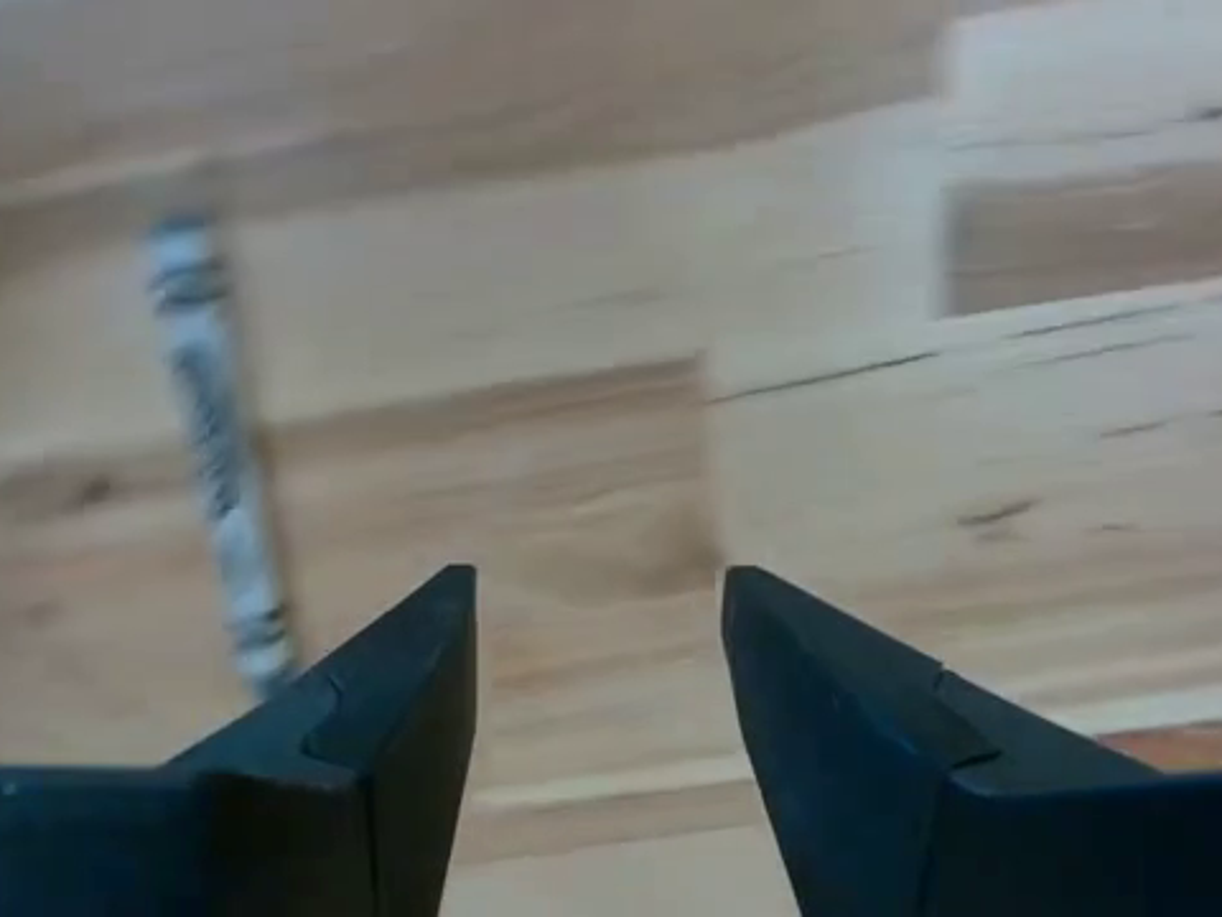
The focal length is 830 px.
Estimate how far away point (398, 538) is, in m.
0.150
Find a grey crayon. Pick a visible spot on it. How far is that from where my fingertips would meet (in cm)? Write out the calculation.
Where the fingertips would meet: at (613, 610), depth ≈ 11.0 cm
Grey crayon: at (215, 459), depth ≈ 14.5 cm
Ahead = object depth − fingertip depth = 14.5 − 11.0 = 3.5 cm
Right of the fingertips ≈ -6.7 cm
Down from the fingertips ≈ -2.0 cm
Straight-line distance = √(ahead² + right² + down²) = √(3.5² + (-6.7)² + (-2.0)²) = 7.8 cm
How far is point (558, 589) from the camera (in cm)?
15.3
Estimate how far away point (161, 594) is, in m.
0.155
